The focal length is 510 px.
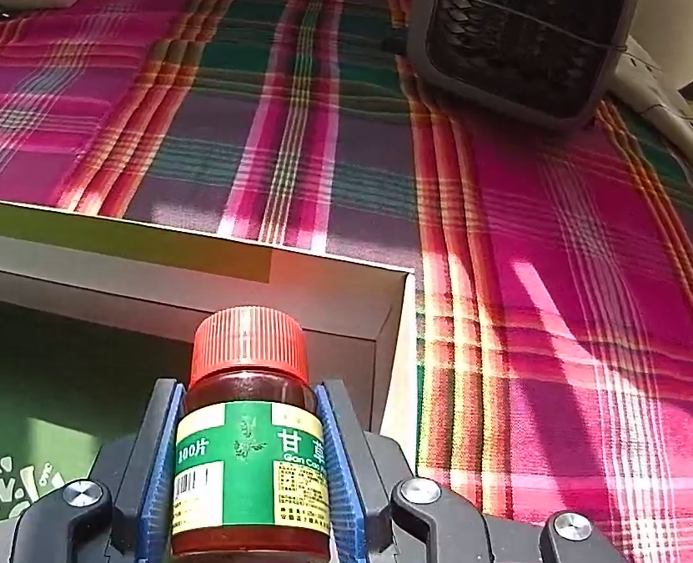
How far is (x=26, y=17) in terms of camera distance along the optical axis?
0.269 meters

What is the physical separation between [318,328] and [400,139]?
122 mm

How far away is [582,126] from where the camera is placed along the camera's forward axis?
261 mm

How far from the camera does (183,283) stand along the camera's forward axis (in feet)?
0.460

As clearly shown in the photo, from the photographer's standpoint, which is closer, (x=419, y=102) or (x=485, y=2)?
(x=485, y=2)

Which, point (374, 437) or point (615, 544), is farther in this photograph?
point (615, 544)

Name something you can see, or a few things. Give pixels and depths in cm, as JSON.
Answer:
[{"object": "red-capped pill bottle", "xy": [250, 449], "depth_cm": 9.1}, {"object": "plaid cloth", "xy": [540, 249], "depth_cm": 20.6}]

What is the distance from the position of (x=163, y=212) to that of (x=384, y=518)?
0.142 m

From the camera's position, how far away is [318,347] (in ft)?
0.497

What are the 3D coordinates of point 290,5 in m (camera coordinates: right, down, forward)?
(-0.032, -0.194, 0.323)

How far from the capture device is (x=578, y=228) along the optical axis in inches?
8.80

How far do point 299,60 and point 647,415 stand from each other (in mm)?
246

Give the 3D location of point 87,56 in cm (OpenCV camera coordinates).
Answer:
(-14.1, -12.8, 24.2)

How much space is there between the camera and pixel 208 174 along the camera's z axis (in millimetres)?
197

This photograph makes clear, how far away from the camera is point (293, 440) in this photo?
0.314ft

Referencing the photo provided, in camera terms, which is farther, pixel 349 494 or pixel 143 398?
pixel 143 398

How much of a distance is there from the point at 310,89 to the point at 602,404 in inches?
7.82

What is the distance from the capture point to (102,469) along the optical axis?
82 millimetres
